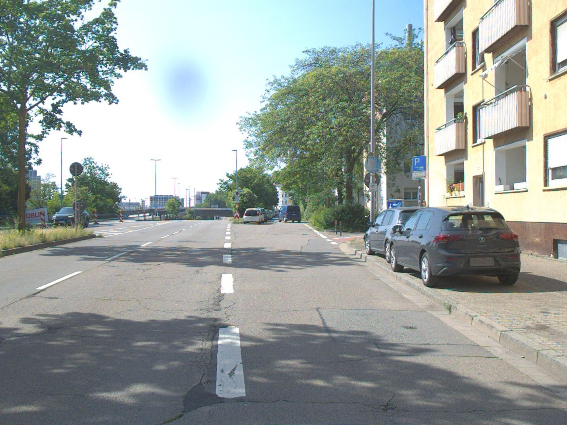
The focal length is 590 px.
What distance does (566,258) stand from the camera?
573 inches

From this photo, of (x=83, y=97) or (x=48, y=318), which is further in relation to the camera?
(x=83, y=97)

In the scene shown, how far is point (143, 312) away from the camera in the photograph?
8.65 metres

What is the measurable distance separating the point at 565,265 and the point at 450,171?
12127 mm

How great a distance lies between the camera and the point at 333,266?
51.7ft

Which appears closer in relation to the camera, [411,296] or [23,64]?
[411,296]

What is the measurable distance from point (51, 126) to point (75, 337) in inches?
674

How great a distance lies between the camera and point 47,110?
24722mm

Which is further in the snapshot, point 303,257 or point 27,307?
point 303,257

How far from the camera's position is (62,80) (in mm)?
20312

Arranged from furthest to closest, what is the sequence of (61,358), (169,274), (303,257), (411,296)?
(303,257)
(169,274)
(411,296)
(61,358)

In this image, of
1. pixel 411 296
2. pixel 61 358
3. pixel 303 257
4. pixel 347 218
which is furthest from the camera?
pixel 347 218

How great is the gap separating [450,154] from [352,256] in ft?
27.1

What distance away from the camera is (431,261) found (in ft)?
36.5

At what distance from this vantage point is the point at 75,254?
1841cm

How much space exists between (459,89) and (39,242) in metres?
17.9

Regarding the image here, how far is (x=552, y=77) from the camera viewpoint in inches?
604

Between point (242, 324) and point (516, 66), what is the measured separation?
1567 centimetres

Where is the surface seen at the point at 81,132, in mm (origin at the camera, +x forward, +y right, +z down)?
(23353, -7988, -3032)

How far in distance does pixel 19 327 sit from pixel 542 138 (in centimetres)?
1386

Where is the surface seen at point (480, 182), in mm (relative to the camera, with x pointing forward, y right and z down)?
(21569, 7248, -1047)

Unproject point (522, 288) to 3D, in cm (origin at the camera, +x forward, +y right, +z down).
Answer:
(1034, 421, 127)

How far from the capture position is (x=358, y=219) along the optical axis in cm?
3987
